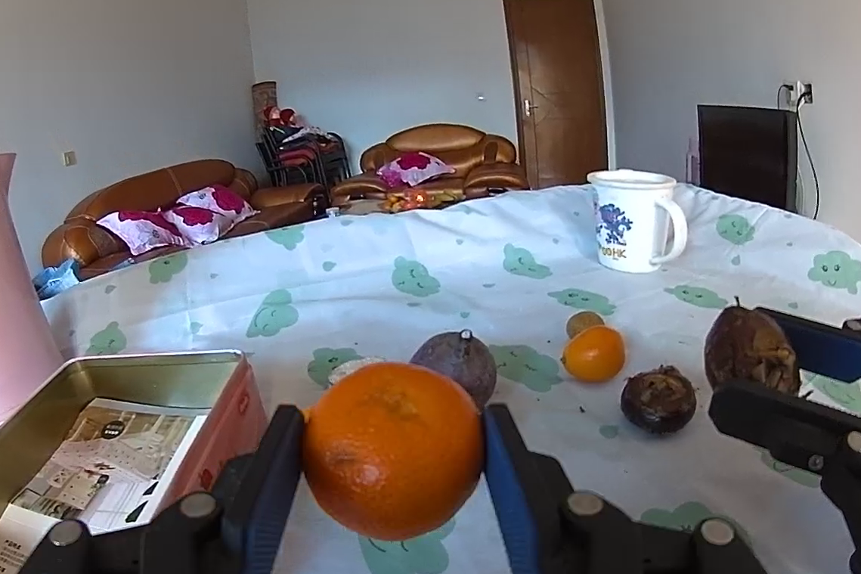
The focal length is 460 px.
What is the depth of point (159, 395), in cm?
28.2
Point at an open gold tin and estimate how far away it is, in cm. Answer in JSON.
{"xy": [27, 463], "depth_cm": 21.0}
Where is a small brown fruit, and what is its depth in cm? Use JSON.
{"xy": [658, 402], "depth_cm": 20.7}
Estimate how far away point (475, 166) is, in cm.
365.4
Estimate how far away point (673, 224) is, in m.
0.38
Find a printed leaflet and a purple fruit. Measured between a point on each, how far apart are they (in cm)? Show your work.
Printed leaflet: at (95, 478), depth ~ 22.0 cm
Purple fruit: at (458, 364), depth ~ 23.8 cm
Difference in the image plane ~ 22.3 cm
Depth difference = 23.8 - 22.0 = 1.8 cm
Total distance = sqrt(difference in the image plane**2 + depth difference**2) = sqrt(22.3**2 + 1.8**2) = 22.4 cm
